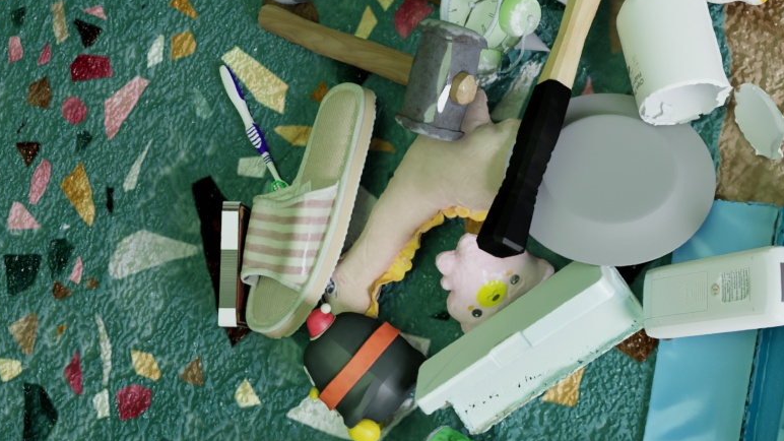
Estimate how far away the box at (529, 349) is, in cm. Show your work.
Opposite edges: (424, 413), (624, 280)
Physical size across the line of sight ≈ 21.0 cm
Size in pixels = √((624 − 424)² + (413 − 280)²) = 240 px
Focal length ≈ 930 px
Depth = focal length × physical size / size in pixels = 930 × 21.0 / 240 = 81.4 cm
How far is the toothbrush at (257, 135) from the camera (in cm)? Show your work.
Opposite edges: (222, 65), (280, 189)
Physical size across the line of sight ≈ 14.3 cm
Size in pixels = √((280 − 222)² + (189 − 65)²) = 137 px
Depth = focal length × physical size / size in pixels = 930 × 14.3 / 137 = 97.1 cm
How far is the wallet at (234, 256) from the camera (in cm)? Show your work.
Opposite edges: (234, 201), (231, 328)
Physical size across the line of sight ≈ 12.8 cm
Size in pixels = √((234 − 231)² + (328 − 201)²) = 127 px
Depth = focal length × physical size / size in pixels = 930 × 12.8 / 127 = 93.7 cm
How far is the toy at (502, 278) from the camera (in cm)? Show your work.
Opposite edges: (452, 318), (541, 258)
Physical size across the line of sight ≈ 9.6 cm
Size in pixels = √((541 − 452)² + (318 − 258)²) = 107 px
Depth = focal length × physical size / size in pixels = 930 × 9.6 / 107 = 83.4 cm
